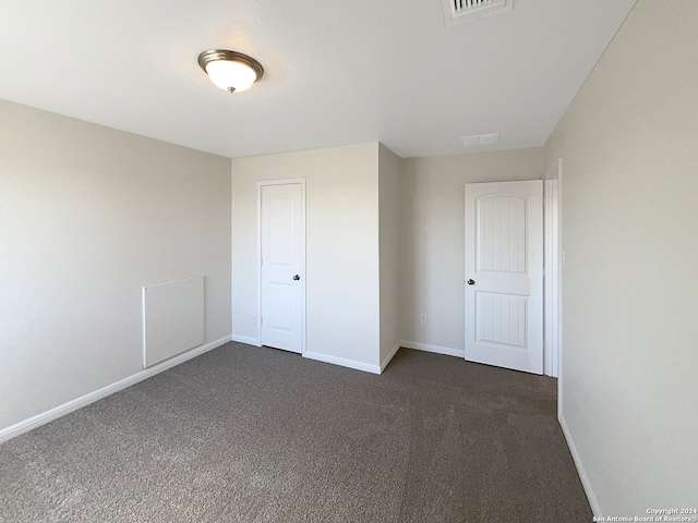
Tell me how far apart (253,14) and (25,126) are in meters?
2.20

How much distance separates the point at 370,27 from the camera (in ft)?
4.64

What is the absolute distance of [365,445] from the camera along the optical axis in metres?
2.23

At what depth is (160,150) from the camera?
3.26 m

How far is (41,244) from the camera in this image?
244 centimetres

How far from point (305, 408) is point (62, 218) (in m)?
2.53

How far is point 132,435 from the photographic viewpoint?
2.33 m

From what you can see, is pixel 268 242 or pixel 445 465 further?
pixel 268 242

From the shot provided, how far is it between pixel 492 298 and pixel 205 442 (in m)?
3.07

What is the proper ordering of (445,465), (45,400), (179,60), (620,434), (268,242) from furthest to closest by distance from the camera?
(268,242) > (45,400) > (445,465) > (179,60) > (620,434)

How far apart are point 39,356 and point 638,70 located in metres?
4.03

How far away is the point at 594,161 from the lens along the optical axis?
1.71m

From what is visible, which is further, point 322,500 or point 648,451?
point 322,500

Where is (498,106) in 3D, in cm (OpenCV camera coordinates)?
(108, -112, 228)

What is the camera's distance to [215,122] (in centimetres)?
269

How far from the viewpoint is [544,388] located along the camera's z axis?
9.96ft

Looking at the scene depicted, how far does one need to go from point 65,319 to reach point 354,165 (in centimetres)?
293

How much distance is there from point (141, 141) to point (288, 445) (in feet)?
10.1

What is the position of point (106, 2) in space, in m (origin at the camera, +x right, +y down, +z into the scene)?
(-0.98, -1.04, 1.27)

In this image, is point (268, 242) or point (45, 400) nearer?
point (45, 400)

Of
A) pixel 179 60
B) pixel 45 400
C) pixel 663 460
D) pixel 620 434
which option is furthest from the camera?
pixel 45 400

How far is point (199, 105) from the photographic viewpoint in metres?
2.29

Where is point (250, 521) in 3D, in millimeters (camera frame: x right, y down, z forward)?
(-513, 1353, 1641)
